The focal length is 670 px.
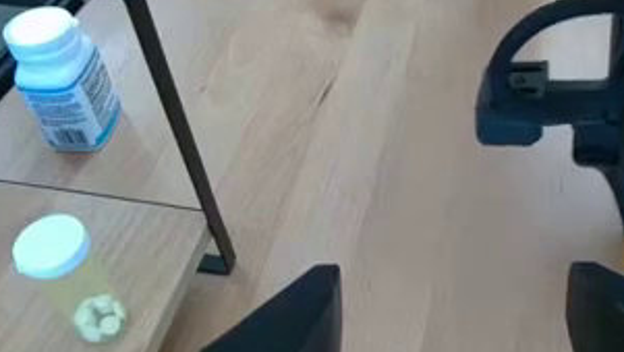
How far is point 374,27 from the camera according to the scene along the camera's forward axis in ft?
1.703

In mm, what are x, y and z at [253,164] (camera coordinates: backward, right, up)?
(-435, -35, 7)

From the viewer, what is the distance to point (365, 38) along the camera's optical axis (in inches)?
20.09

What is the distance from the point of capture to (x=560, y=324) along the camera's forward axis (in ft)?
1.082

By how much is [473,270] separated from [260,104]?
0.644ft

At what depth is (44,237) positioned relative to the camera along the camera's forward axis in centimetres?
27.2

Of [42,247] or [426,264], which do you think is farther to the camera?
[426,264]

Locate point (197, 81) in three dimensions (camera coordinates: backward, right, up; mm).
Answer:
(-499, -80, 68)

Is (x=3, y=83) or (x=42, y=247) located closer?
(x=42, y=247)

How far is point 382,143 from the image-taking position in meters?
0.433

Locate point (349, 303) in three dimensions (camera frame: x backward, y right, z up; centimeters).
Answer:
(-35.7, 2.1, -6.8)

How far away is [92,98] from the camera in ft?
1.461

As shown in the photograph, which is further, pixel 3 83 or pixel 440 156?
pixel 3 83

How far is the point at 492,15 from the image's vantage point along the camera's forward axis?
0.512 meters

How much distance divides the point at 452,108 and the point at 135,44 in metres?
0.255

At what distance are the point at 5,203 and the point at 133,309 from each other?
106 millimetres

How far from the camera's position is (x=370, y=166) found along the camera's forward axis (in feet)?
1.380

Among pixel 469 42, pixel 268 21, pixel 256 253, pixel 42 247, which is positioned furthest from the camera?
pixel 268 21

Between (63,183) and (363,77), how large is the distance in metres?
0.210

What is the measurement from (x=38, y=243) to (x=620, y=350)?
9.28 inches

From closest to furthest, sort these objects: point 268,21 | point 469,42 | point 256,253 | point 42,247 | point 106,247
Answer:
point 42,247 → point 106,247 → point 256,253 → point 469,42 → point 268,21

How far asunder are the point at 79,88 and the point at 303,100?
142 millimetres

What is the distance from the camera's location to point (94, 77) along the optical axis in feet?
1.465
